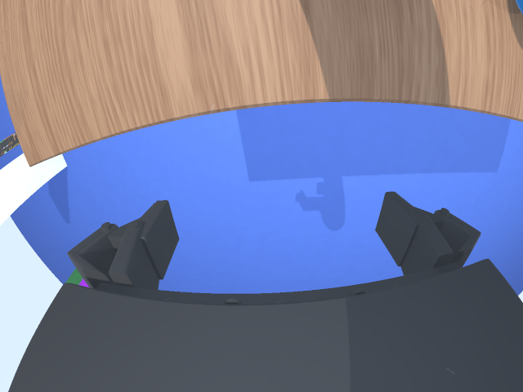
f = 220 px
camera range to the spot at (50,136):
0.110 metres
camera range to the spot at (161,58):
0.083 metres
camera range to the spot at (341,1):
0.062 metres
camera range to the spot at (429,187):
1.019 metres
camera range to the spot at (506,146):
0.759 metres
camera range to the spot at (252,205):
1.221 metres
